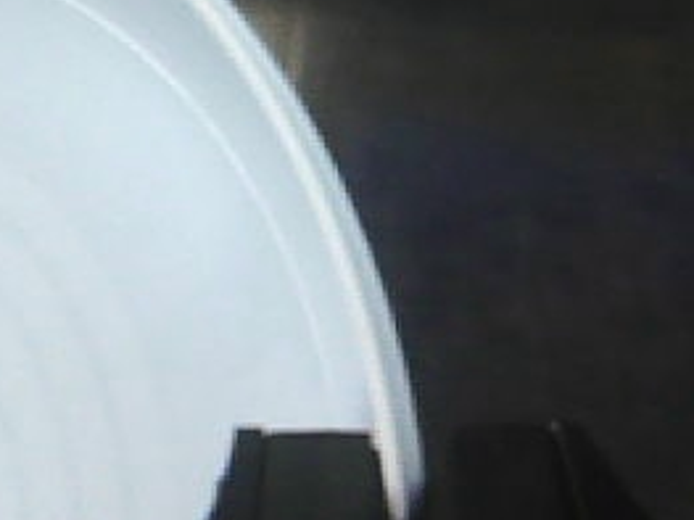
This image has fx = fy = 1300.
nearer to lens (the spot at 241,64 / the spot at 383,104) = spot at 241,64
the spot at 468,378 observed depth (centimetres) = 34.1
the spot at 460,244/the spot at 294,479 farther from lens = spot at 460,244
range to the spot at 581,252 (centimetres) = 36.1
lens-to-spot at 489,397 distance (centimetres) = 33.7
